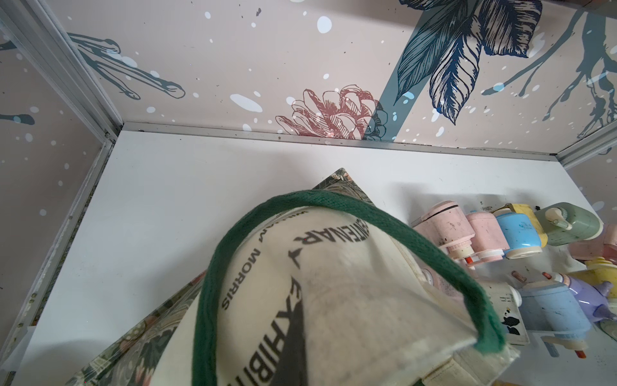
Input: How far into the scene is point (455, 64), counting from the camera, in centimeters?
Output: Roughly 42 cm.
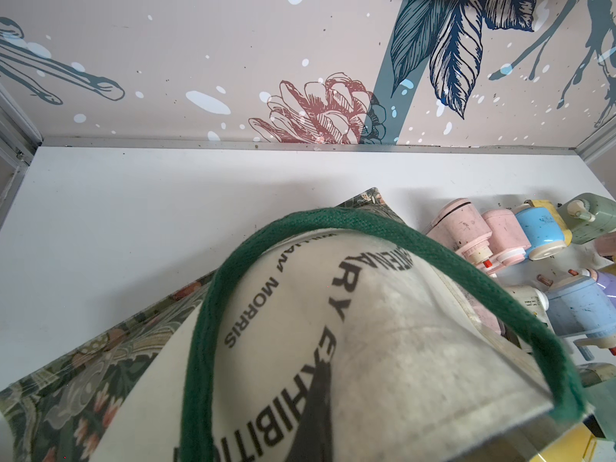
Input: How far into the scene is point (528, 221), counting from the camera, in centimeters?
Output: Roughly 36 cm.
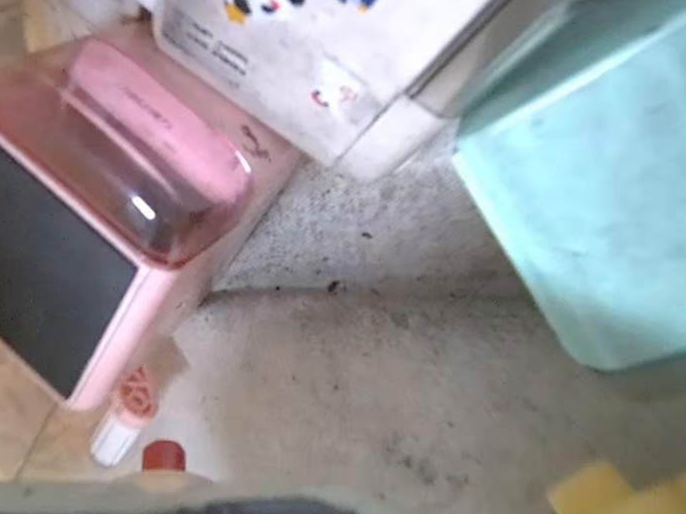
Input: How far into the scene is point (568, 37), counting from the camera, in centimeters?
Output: Roughly 13 cm.
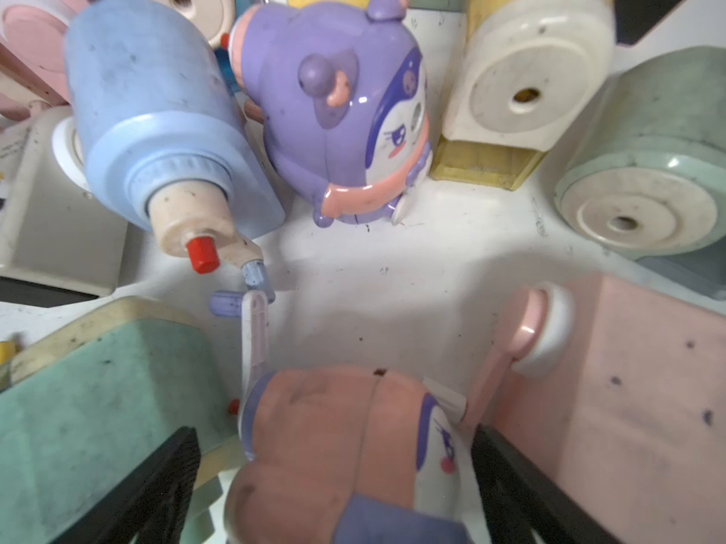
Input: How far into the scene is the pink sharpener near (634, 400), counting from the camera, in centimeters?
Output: Roughly 9 cm.
